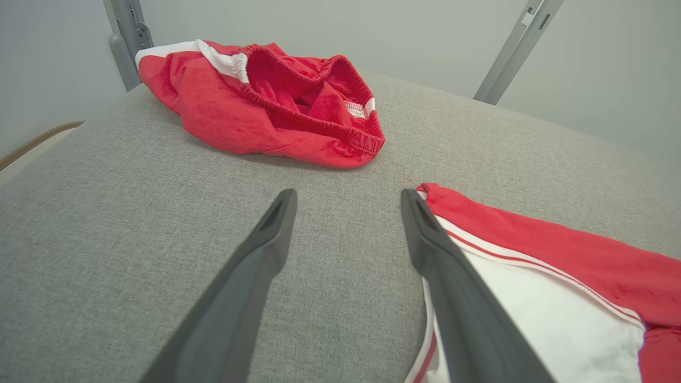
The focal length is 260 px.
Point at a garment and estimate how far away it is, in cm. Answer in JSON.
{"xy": [263, 101], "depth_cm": 22.7}
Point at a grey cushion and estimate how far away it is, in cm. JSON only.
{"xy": [131, 210], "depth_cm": 18.4}
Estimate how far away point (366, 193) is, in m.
0.229
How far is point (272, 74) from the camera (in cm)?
24.4
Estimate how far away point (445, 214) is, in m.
0.207
